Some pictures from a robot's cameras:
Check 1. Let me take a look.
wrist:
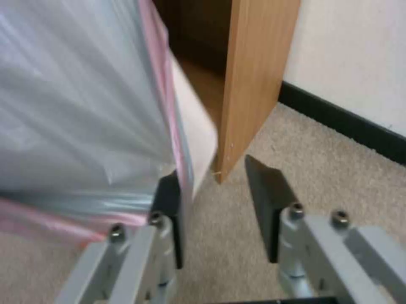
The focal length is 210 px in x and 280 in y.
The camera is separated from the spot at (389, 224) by 0.412 meters.
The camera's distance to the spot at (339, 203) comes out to 0.437 meters.
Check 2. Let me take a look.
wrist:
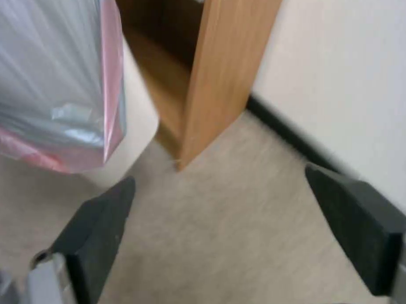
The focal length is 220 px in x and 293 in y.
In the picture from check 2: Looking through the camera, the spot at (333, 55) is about 0.491 meters away.
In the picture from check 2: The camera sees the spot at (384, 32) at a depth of 0.424 meters.
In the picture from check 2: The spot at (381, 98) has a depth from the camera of 0.464 meters.
